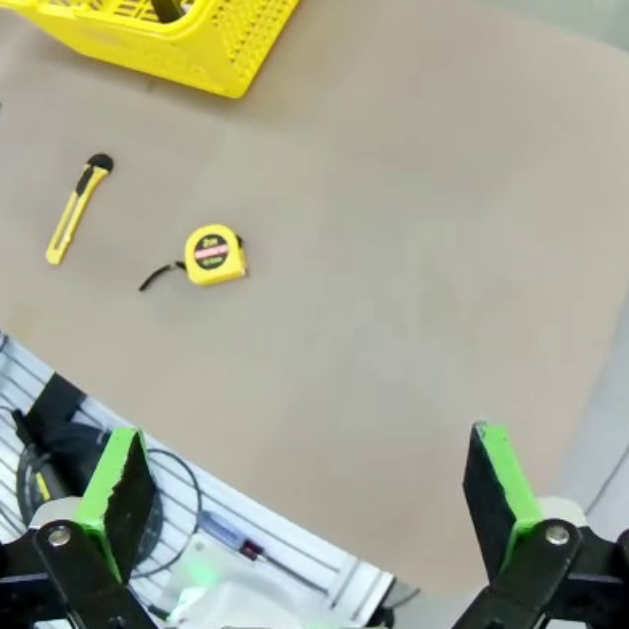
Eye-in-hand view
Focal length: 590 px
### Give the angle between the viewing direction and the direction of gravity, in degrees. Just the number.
16

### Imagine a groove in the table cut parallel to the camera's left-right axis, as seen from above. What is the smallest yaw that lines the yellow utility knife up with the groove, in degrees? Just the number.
63

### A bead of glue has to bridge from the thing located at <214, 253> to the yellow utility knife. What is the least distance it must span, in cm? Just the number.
12

